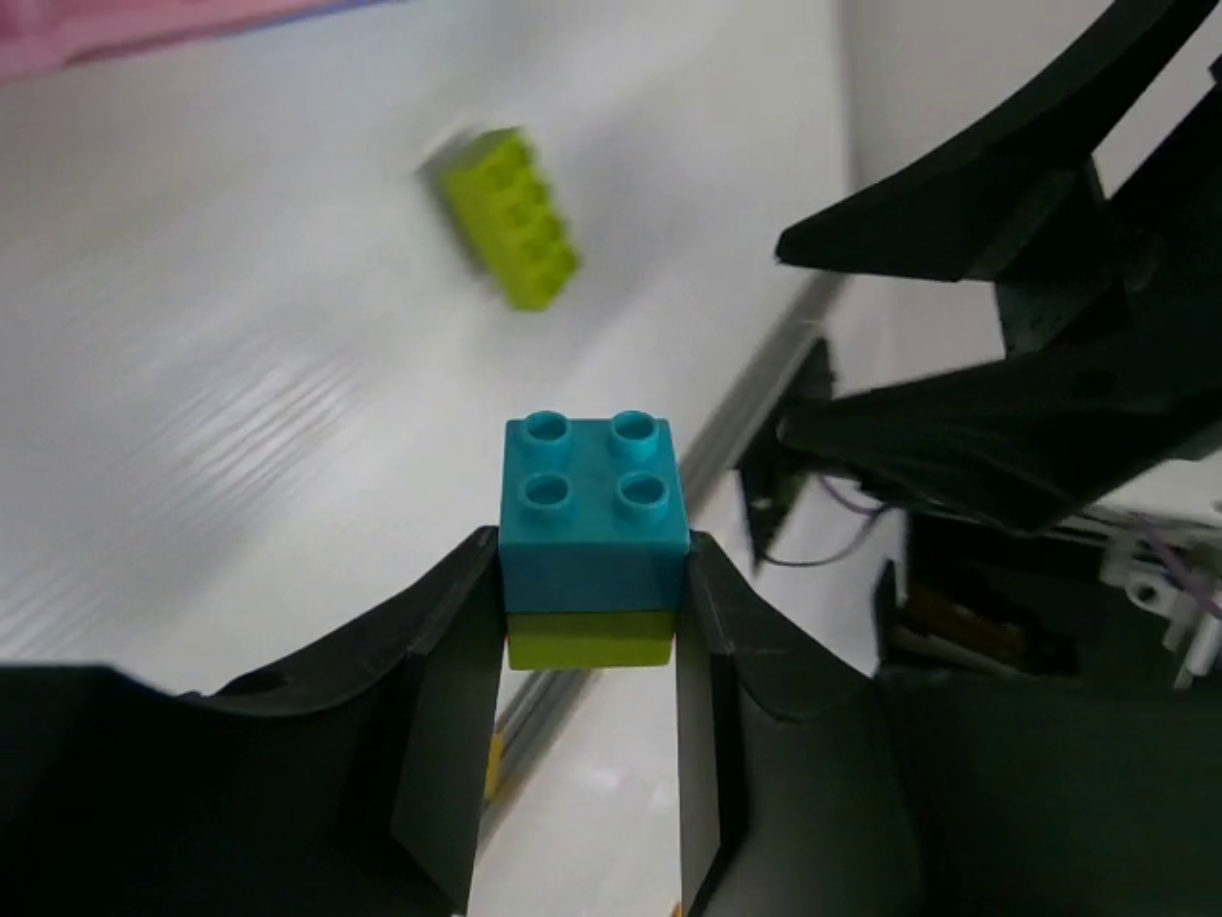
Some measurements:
Input: Is the lime green brick at 499,195 too wide for a parallel gripper with a 16mm stroke? Return a boolean.
Output: true
Input: The lime green brick at 499,195 remains still. In the picture, must the cyan brick at 596,539 travel down or up to get to it?
Output: up
Input: The cyan brick at 596,539 doesn't move, so does the lime green brick at 499,195 have to travel farther from the camera or closer to the camera to get to it?
Output: closer
Input: Is a finger opening of 16mm wide enough for the cyan brick at 596,539? Return a boolean.
Output: false
